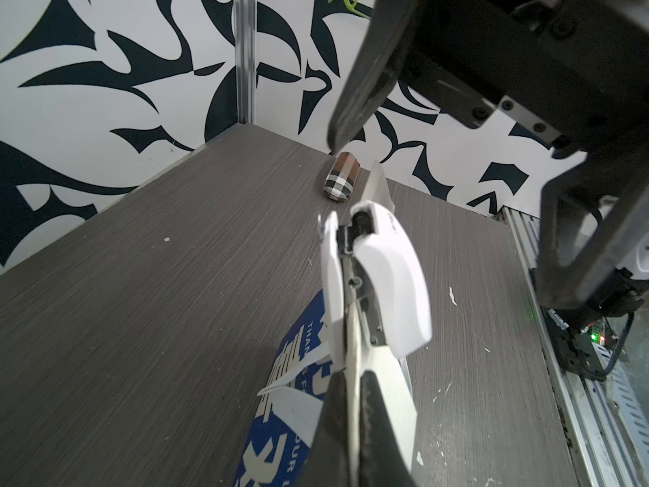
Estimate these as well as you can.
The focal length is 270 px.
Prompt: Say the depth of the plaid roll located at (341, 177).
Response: 558 mm

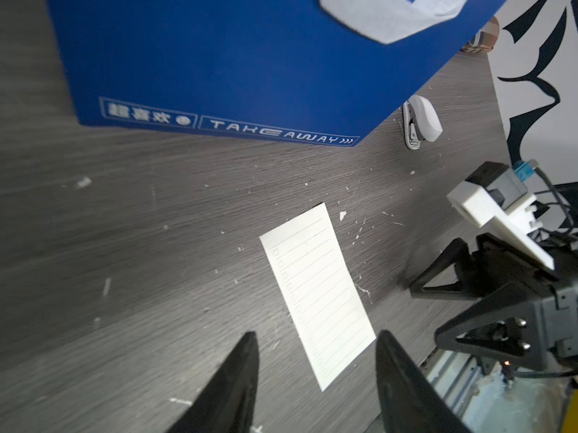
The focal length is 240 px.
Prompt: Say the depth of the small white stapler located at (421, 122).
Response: 277 mm

